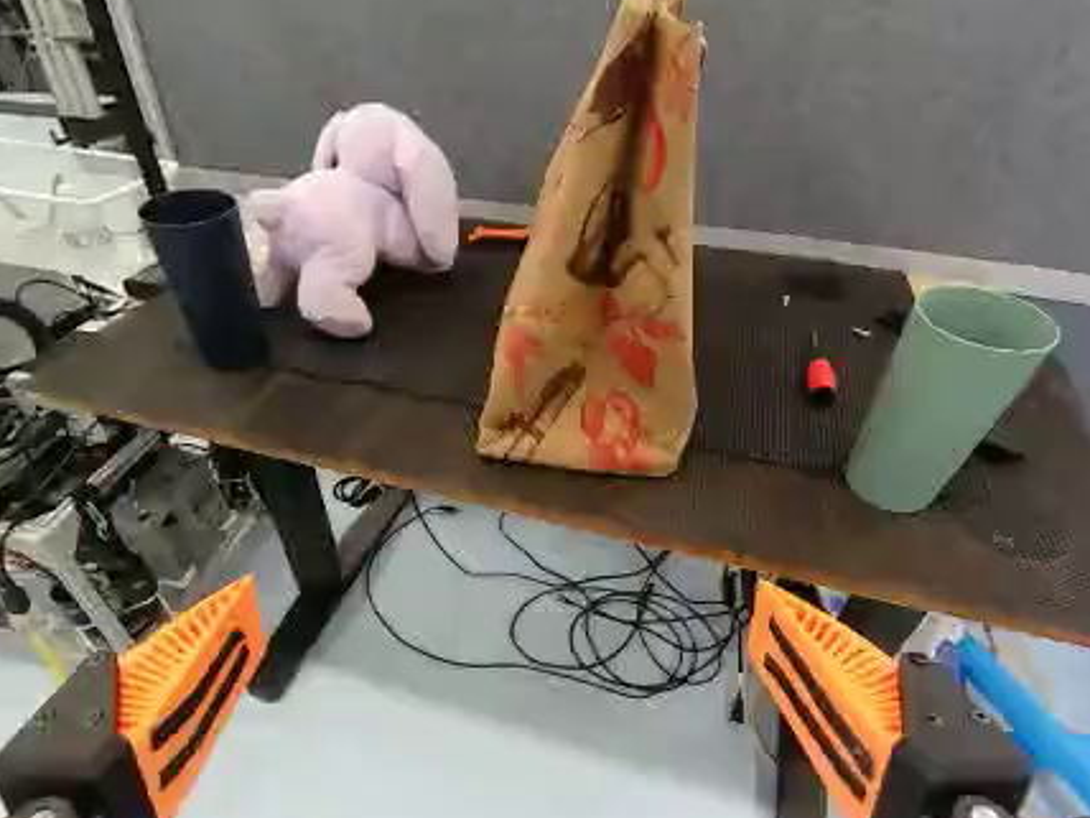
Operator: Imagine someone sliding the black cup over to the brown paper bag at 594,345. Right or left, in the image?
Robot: right
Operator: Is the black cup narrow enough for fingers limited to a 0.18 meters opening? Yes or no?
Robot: Yes
